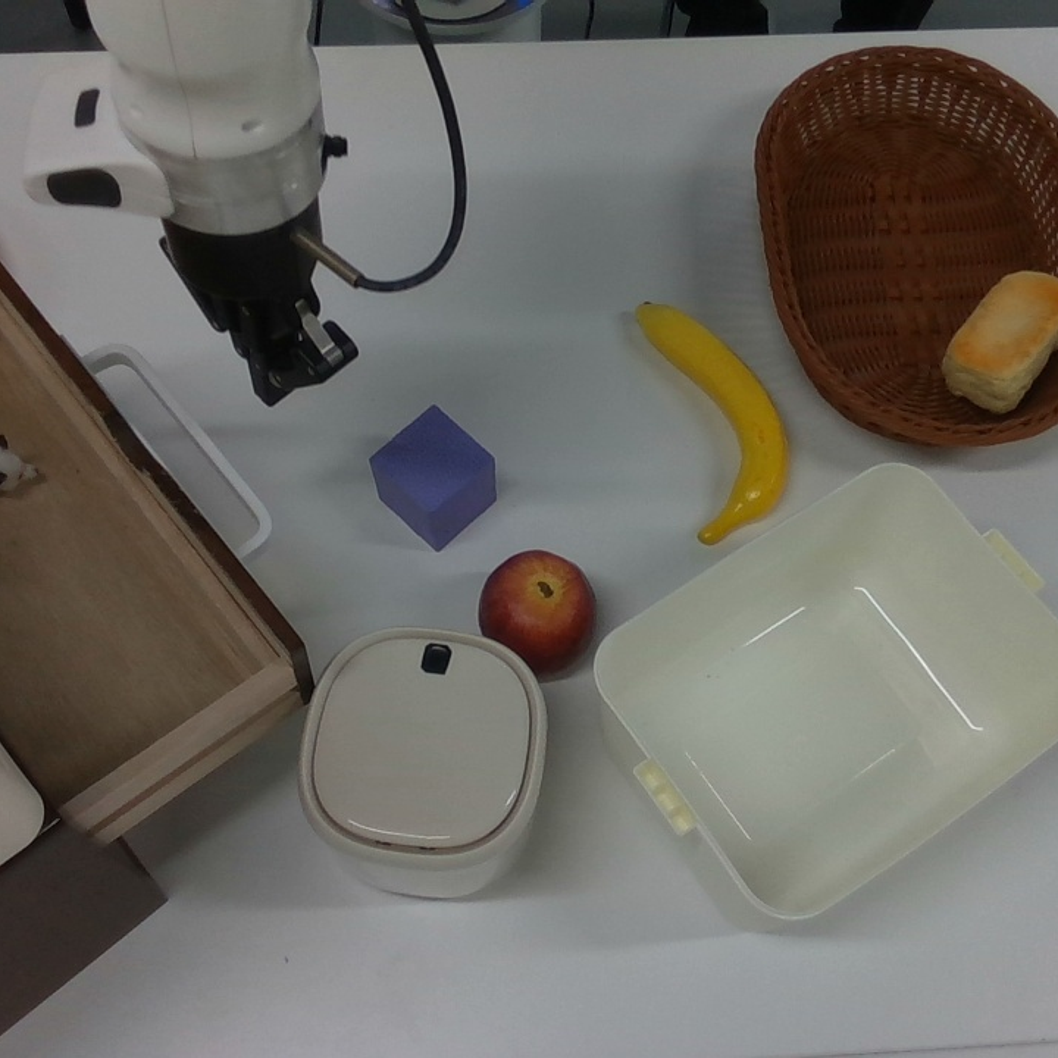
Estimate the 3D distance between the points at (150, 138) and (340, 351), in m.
0.158
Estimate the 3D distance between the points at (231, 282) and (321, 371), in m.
0.067
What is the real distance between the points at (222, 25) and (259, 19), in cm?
1.4
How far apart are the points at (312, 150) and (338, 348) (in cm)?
12.3
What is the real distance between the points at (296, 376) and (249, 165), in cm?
16.1
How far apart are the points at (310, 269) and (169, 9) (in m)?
0.180
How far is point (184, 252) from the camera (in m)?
0.612
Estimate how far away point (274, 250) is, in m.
0.606
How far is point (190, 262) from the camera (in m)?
0.617
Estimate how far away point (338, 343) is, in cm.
67.0
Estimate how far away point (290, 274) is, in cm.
62.7
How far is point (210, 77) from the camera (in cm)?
50.0
